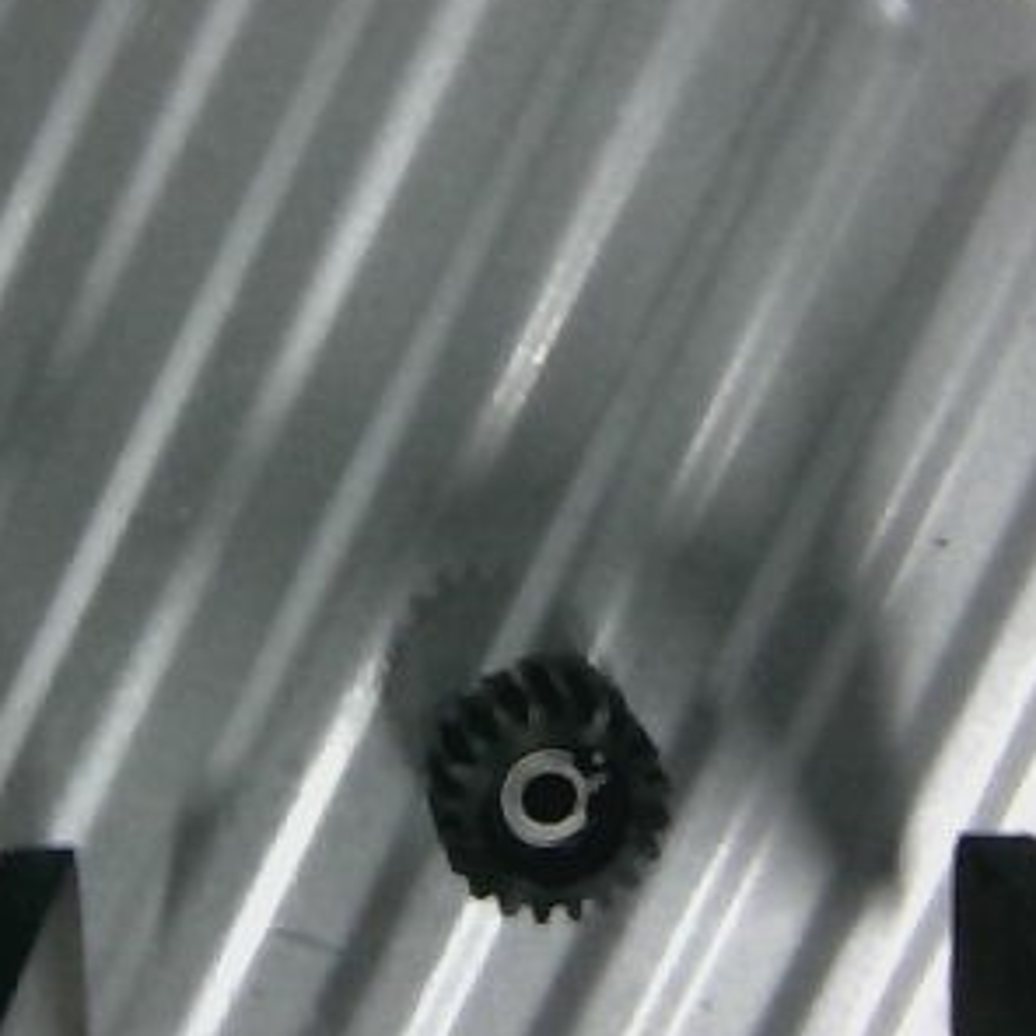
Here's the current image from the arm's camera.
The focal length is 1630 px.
To bring the ribbed metal tray at (x=306, y=99) to the small dark toothed bearing gear, should the robot move it toward the left or the right side of the image?
=> right
Is the small dark toothed bearing gear too wide for the jaws at an opening of 1cm? Write 1 for yes and 0 for no.
=> 1
vertically in the picture, does the ribbed metal tray at (x=306, y=99) go down or up to reach the small dark toothed bearing gear?
=> down
